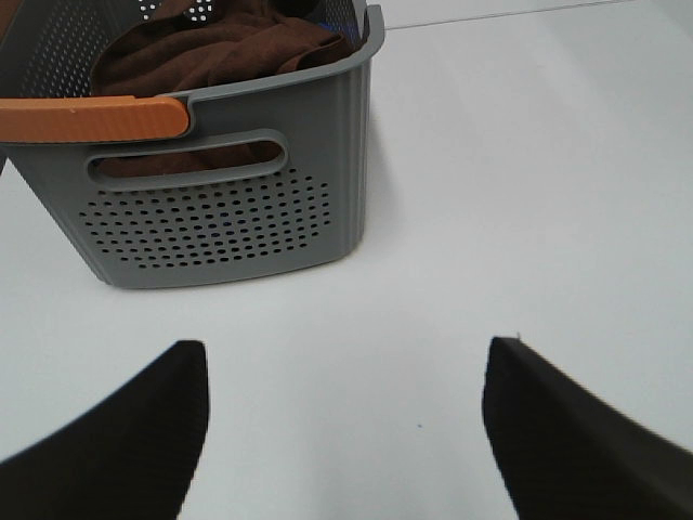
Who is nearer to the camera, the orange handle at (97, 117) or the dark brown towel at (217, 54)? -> The orange handle.
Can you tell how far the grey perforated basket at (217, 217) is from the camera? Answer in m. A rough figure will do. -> 0.38m.
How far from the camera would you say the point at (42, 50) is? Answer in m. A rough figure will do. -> 0.44m.
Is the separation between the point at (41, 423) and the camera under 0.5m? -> Yes.
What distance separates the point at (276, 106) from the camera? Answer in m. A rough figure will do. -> 0.31m.
